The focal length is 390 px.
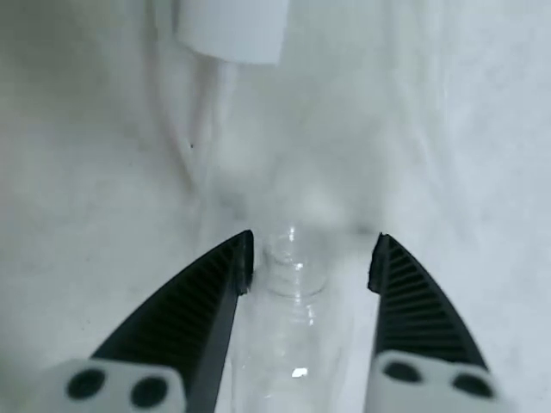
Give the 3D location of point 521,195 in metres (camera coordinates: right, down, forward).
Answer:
(0.082, -0.002, 0.127)

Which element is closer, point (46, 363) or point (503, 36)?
point (503, 36)

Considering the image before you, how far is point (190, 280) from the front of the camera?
4.36 inches

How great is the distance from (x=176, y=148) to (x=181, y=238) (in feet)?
0.117

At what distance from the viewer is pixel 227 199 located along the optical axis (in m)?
0.135

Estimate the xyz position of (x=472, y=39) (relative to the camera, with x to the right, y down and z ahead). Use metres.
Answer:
(0.054, -0.044, 0.105)

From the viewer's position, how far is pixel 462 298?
0.490ft

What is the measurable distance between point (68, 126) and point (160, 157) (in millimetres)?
30

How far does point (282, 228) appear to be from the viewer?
0.140m

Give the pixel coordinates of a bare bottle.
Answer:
(293,275)

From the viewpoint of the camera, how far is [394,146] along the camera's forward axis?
122 mm

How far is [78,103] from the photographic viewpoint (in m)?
0.120

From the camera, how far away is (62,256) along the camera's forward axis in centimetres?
15.1

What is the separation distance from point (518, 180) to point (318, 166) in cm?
6.4

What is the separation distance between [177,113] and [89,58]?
0.028 meters

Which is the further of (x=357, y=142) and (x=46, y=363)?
(x=46, y=363)

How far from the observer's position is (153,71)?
112 mm
